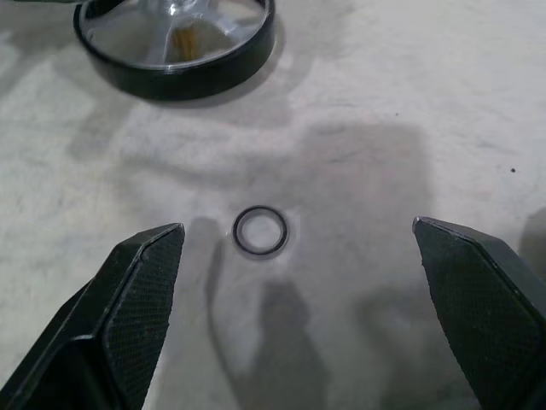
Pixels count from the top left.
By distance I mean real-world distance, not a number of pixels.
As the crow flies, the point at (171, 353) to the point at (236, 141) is 79 mm.
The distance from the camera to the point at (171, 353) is 98 mm.
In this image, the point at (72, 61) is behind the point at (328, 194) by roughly 33 mm.
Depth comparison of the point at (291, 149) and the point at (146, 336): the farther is the point at (291, 149).
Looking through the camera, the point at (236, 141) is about 133 mm away.
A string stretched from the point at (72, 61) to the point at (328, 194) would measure 133 mm.
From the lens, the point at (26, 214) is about 120 mm away.
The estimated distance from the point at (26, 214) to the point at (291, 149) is 100 mm.
